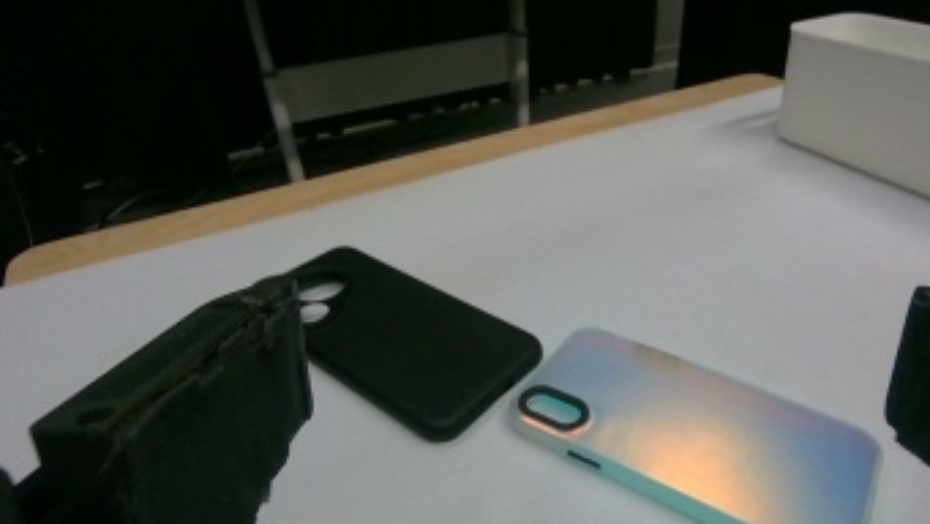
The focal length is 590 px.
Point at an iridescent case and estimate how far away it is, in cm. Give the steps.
Pixel: (762, 468)
Endpoints: (545, 362), (869, 519)
Size in the image = √((869 - 545)² + (519 - 362)²) = 360 px
Real size ≈ 14.7 cm
Distance = focal length × real size / size in the image = 590 × 14.7 / 360 = 24.1 cm
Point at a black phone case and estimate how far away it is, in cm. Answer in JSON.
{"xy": [413, 345], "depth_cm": 29.8}
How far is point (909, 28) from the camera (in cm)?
48.6
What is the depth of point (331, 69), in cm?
163.7
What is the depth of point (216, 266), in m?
0.376
